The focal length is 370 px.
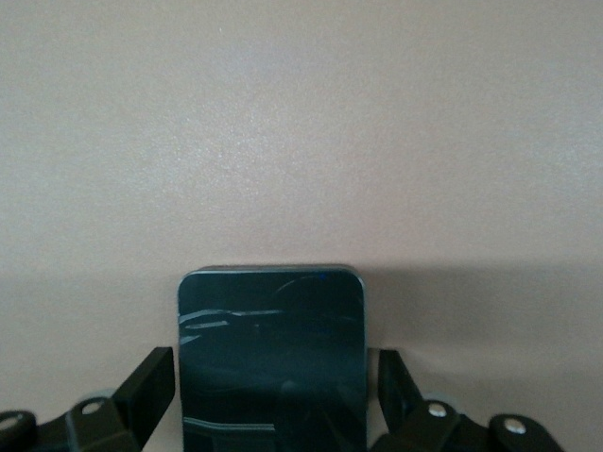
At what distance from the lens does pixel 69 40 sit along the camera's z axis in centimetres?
16.0

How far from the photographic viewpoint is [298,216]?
0.152m

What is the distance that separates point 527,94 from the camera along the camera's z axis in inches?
5.70

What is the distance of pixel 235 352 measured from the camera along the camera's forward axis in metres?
0.138

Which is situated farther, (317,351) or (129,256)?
(129,256)

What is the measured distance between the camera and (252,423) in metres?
0.137

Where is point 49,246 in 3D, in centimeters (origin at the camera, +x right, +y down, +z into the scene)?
(-11.1, 0.9, 16.1)

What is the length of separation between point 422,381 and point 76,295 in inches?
5.99

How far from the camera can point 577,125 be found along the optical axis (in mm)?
143

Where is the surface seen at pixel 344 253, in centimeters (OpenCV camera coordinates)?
(1.8, 1.1, 15.1)

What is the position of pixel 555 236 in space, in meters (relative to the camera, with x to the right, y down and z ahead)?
(0.101, 0.004, 0.144)

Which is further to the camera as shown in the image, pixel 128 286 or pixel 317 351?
pixel 128 286

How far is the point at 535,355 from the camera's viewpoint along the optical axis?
144 mm

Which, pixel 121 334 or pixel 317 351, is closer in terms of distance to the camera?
pixel 317 351

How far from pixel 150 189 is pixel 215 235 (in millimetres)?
35

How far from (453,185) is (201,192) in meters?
0.104

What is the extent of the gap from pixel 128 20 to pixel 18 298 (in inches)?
5.20

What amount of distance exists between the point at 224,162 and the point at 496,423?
0.131 metres

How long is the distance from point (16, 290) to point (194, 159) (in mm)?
99

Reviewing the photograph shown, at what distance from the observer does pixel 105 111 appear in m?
0.159

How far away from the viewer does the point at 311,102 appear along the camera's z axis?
152 millimetres
